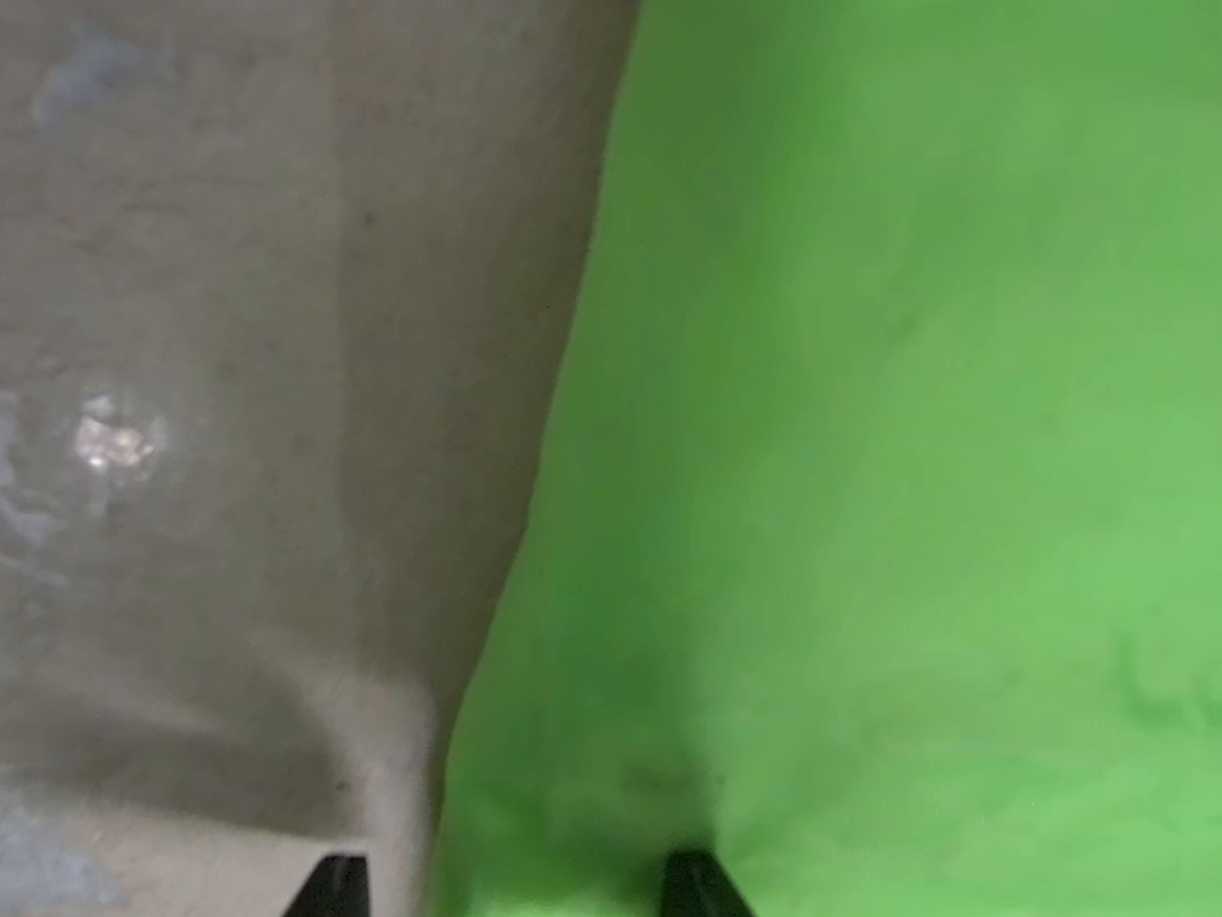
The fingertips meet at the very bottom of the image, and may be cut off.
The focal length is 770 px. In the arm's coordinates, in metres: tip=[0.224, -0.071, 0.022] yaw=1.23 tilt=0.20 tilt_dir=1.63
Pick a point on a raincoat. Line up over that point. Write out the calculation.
Raincoat: pixel (1125, 388)
Going straight down, the gripper lands at: (534, 885)
Offset right in the image ≈ 0.058 m
Offset up in the image ≈ 0.060 m
Image right, in the arm's axes = (cos(yaw), sin(yaw)) = (cos(1.23), sin(1.23)) = (0.334, 0.942)
Image up, in the arm's axes = (-sin(yaw), cos(yaw)) = (-0.942, 0.334)
Move = offset right × image right + offset up × image up = 0.058 × (0.334, 0.942) + 0.060 × (-0.942, 0.334) = (-0.037, 0.075) m
Goal = tip + move = (0.224, -0.071) + (-0.037, 0.075) = (0.187, 0.004) m
Distance to move = √((-0.037)² + 0.075²) = 0.084 m
Lined up before the move (within 0.02 m)? 0.084 ≥ 0.02, so no
